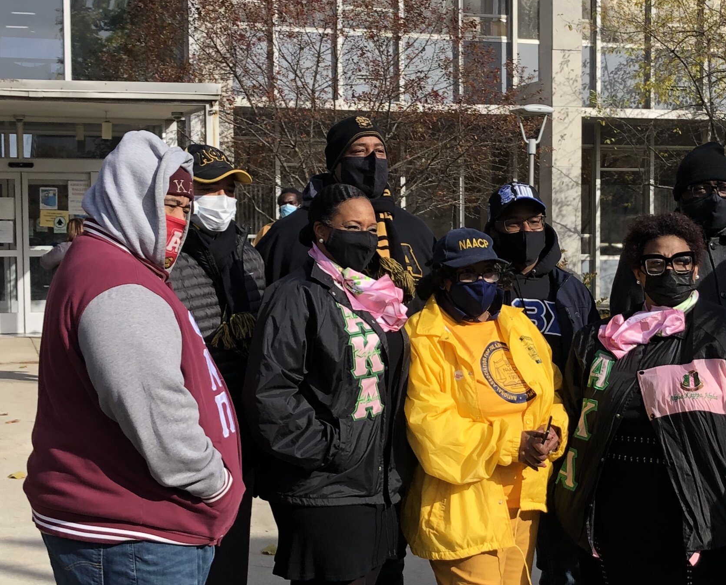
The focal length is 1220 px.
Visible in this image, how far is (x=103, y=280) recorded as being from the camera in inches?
126

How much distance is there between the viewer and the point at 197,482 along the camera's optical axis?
325cm

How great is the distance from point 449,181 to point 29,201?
6629 millimetres

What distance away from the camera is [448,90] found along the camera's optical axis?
18639 mm

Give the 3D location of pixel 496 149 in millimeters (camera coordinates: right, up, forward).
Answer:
(2292, 2423, 20956)

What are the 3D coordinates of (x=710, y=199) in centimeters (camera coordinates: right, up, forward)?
(135, 36, 469)

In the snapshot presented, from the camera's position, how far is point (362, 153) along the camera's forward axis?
490 centimetres

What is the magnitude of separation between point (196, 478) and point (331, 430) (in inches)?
25.6

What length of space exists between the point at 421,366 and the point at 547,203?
2060 centimetres

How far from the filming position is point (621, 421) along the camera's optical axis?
3.99m

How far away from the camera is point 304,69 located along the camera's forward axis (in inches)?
682

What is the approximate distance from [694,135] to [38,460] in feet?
70.0

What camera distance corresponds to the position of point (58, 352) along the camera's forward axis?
3.25m

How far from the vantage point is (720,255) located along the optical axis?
4.77 metres

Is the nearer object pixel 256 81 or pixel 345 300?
pixel 345 300

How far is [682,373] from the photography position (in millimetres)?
3899

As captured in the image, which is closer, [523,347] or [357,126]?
[523,347]

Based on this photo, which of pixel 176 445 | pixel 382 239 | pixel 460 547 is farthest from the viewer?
pixel 382 239

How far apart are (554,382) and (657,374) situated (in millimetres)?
405

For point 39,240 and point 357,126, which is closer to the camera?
point 357,126

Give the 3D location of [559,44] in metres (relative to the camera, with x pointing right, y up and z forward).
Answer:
(3.78, 4.74, 23.59)

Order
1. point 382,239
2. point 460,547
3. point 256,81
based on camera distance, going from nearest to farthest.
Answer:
point 460,547 < point 382,239 < point 256,81

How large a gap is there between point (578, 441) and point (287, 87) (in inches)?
538
